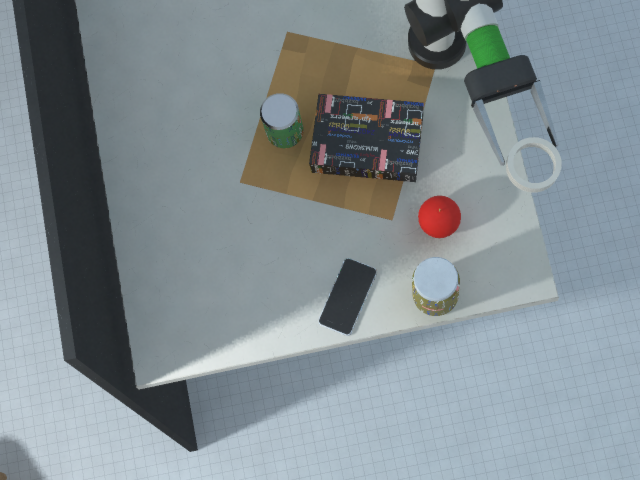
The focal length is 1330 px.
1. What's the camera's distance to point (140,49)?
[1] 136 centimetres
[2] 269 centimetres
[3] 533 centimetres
2
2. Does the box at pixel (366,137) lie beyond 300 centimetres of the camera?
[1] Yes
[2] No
2
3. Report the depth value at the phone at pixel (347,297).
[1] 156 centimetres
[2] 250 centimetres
2
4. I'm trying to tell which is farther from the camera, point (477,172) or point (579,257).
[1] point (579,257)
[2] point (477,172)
1
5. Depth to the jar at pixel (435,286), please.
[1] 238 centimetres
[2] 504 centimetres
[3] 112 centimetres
1
